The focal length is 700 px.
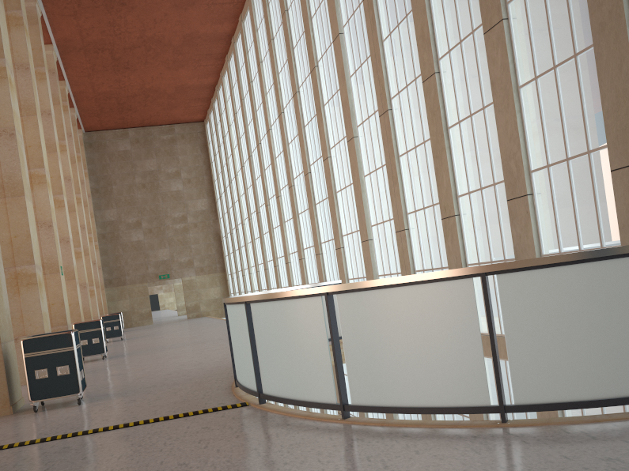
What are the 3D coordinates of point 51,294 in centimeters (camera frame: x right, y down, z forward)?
(-1024, 229, 2685)

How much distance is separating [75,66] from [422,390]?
42.0 metres

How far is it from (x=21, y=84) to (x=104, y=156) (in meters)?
34.5

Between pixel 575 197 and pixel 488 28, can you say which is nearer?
pixel 575 197

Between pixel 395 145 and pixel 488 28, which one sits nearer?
pixel 488 28

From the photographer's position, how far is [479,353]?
25.4 ft

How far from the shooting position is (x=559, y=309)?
24.4 ft

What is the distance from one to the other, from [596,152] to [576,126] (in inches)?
27.9

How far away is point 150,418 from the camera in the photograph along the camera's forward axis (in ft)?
36.7

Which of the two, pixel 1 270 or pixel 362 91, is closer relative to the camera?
pixel 1 270

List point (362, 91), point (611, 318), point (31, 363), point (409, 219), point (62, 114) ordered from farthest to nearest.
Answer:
point (62, 114) > point (362, 91) > point (409, 219) > point (31, 363) > point (611, 318)

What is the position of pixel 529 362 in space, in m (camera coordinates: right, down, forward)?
(2.32, 1.37, 7.52)

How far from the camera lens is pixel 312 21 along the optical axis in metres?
27.4

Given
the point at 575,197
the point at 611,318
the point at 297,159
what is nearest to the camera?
the point at 611,318

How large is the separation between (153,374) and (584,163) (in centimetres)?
1171

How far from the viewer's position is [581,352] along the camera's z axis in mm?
7363

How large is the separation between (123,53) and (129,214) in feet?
66.5

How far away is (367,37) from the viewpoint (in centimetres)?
2200

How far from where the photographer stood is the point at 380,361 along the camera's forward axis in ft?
27.9

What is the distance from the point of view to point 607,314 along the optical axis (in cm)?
732

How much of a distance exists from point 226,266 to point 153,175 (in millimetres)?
10313

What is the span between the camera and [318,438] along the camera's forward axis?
8160 millimetres

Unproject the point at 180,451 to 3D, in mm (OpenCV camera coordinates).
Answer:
(-1650, 2667, 8427)
